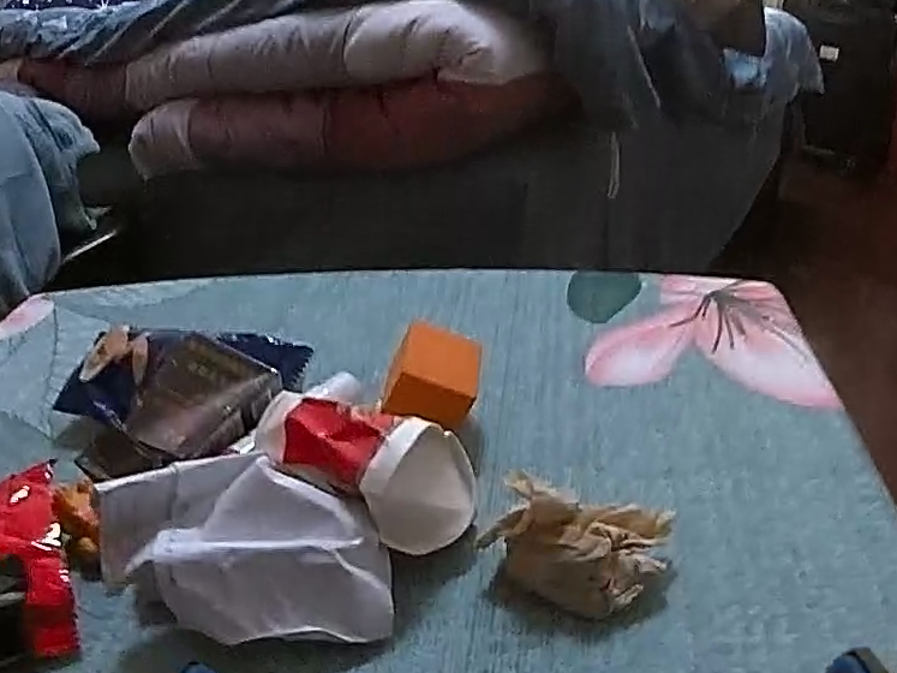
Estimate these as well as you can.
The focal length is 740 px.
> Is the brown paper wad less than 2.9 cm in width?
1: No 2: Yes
1
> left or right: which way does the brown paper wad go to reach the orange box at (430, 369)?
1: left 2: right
1
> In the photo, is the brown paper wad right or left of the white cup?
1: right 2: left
1
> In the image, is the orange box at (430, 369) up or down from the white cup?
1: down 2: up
2
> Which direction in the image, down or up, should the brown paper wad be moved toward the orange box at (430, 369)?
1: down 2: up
2
